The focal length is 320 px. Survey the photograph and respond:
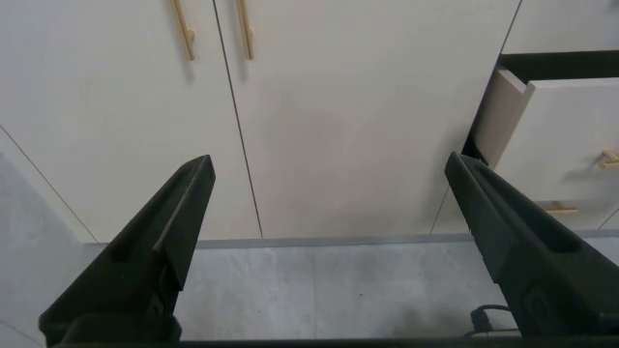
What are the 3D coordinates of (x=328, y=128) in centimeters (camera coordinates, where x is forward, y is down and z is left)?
(53.5, -8.2, -3.4)

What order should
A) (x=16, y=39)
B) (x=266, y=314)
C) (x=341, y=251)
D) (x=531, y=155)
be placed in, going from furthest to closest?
(x=341, y=251) → (x=266, y=314) → (x=531, y=155) → (x=16, y=39)

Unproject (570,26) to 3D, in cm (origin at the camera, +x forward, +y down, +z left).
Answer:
(43.3, -20.7, -36.2)

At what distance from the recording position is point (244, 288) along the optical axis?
76.2 centimetres

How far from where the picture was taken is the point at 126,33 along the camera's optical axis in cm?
42.0

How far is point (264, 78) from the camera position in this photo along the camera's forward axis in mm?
471

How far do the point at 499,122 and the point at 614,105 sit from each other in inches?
5.80

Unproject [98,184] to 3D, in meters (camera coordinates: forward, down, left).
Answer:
(0.610, 0.015, 0.409)

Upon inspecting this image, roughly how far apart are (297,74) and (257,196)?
276mm

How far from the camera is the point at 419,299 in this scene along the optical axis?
2.408 ft

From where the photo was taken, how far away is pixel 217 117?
51.5 cm

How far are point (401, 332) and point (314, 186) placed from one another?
0.375 m

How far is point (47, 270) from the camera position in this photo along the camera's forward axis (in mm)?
649

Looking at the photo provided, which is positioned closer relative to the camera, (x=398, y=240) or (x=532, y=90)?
(x=532, y=90)

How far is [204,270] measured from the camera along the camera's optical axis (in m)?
0.798

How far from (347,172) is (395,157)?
0.304ft

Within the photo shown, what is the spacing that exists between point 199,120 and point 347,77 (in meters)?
0.247

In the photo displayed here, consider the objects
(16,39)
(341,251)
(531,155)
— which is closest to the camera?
(16,39)

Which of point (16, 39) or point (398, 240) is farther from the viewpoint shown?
point (398, 240)

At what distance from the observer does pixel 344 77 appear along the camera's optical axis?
0.474 metres

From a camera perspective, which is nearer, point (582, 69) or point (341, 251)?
point (582, 69)

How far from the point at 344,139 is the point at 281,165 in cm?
12.7

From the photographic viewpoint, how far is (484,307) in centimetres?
70.4
